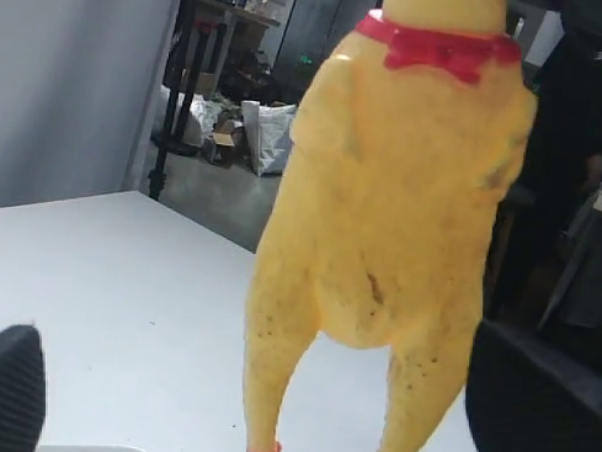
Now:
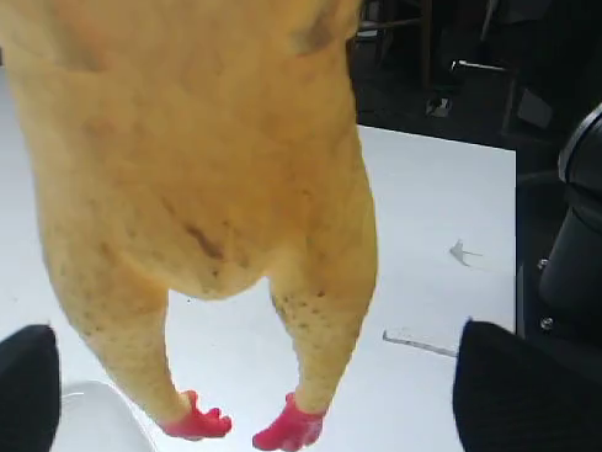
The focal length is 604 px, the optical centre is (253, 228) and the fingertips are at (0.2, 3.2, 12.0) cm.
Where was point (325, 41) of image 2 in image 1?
[496, 186]
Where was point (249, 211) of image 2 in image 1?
[412, 277]
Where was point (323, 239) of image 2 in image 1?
[452, 317]
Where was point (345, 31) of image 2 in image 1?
[505, 189]
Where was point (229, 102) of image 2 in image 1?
[427, 203]
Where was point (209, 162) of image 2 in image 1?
[400, 236]
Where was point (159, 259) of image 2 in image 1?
[339, 291]
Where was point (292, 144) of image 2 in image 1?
[453, 243]
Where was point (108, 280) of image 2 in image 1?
[297, 297]
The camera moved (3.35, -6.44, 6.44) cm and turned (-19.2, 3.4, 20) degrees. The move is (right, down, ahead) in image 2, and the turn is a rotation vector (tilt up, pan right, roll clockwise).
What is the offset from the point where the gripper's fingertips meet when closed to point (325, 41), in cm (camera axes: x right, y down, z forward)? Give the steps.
In image 1: (496, 186)
Lens distortion: small
Corrected for the turn = (496, 186) rotated by (19.2, -3.4, -20) degrees = (411, -108)
Disparity in y = -108 - 41 = -149 px
Pixels from centre = -108 - 228 = -336 px
Depth = (focal length * move down - pixels from centre * move ahead) / disparity = (604 * (-6.44) - (-336) * 6.44) / (-149) = (-3889.76 - (-2163.84)) / (-149) = -1725.92 / (-149) = 11.6 cm
Right of the camera = (x - centre x) * depth / focal length = (325 - 253) * 11.6 / 604 = 1.4 cm
Down from the camera = (y - centre y) * depth / focal length = (41 - 228) * 11.6 / 604 = -3.6 cm
From the fingertips = (right, down, depth) - fingertips = (1.4, -3.6, 11.6) - (0.2, 3.2, 12.0) = (1.2, -6.8, -0.4) cm
Between the fingers? no
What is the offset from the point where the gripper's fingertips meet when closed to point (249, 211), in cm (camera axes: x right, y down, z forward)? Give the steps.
In image 1: (412, 277)
Lens distortion: small
Corrected for the turn = (412, 277) rotated by (19.2, -3.4, -20) degrees = (352, 22)
Disparity in y = 22 - 211 = -189 px
Pixels from centre = 22 - 228 = -206 px
Depth = (focal length * move down - pixels from centre * move ahead) / disparity = (604 * (-6.44) - (-206) * 6.44) / (-189) = (-3889.76 - (-1326.64)) / (-189) = -2563.12 / (-189) = 13.6 cm
Right of the camera = (x - centre x) * depth / focal length = (249 - 253) * 13.6 / 604 = -0.1 cm
Down from the camera = (y - centre y) * depth / focal length = (211 - 228) * 13.6 / 604 = -0.4 cm
From the fingertips = (right, down, depth) - fingertips = (-0.1, -0.4, 13.6) - (0.2, 3.2, 12.0) = (-0.3, -3.6, 1.6) cm
Between the fingers? no
